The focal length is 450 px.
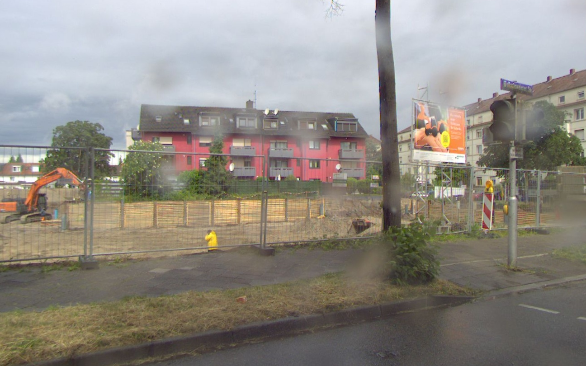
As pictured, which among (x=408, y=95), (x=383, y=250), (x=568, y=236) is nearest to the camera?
(x=383, y=250)

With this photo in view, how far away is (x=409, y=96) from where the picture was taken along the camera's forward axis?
15.4m

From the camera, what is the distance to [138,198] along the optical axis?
41849 mm

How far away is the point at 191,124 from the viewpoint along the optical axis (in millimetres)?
61914

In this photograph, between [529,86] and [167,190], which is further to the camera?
[167,190]

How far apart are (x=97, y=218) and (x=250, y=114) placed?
30.1m

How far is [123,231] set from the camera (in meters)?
34.1

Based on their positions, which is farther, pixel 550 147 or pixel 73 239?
pixel 550 147

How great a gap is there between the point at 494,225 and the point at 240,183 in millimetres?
39775

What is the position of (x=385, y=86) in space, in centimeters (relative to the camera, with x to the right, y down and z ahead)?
(140, -141, 687)

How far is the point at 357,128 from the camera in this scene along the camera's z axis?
69978mm

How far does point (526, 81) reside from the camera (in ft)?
29.0

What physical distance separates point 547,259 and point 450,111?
8.55 m

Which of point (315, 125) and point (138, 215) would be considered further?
point (315, 125)

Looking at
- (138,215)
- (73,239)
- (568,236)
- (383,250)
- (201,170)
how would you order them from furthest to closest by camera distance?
(201,170) > (138,215) > (73,239) > (568,236) > (383,250)

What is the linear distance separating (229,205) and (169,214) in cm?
645

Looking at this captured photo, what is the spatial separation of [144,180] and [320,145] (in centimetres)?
3082

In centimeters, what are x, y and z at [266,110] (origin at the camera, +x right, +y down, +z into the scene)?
(-426, -1094, 7036)

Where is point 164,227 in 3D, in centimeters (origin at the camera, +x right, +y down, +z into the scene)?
(-1147, 382, 3898)

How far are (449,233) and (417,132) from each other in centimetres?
424

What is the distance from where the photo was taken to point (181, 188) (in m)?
47.2

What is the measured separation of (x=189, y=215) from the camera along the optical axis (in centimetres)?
4421

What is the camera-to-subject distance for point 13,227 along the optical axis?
133 ft
